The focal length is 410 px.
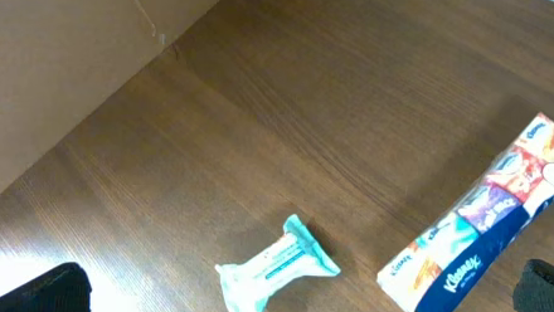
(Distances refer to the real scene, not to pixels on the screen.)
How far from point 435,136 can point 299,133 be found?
180mm

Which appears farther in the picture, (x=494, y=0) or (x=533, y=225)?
(x=494, y=0)

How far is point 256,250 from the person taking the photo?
19.80 inches

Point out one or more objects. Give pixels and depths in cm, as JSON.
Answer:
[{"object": "teal wipes packet", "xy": [277, 272], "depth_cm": 43.8}]

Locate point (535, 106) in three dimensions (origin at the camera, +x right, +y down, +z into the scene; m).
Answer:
(0.339, -0.065, 0.501)

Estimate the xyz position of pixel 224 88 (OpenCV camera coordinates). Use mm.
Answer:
(-76, -100, 615)

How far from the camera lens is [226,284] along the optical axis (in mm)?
448

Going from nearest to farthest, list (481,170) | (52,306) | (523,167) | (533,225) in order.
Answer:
(52,306)
(523,167)
(533,225)
(481,170)

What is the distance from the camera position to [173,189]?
562 mm

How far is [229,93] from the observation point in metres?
0.61

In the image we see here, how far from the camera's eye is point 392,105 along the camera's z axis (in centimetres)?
54.6

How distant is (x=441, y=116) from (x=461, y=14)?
18.3cm

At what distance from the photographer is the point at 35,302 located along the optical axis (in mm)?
78

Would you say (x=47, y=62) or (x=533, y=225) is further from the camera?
(x=47, y=62)

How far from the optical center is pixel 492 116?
508 mm

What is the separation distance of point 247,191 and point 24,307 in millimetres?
461

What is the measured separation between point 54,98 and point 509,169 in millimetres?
587

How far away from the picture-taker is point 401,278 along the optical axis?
0.40m
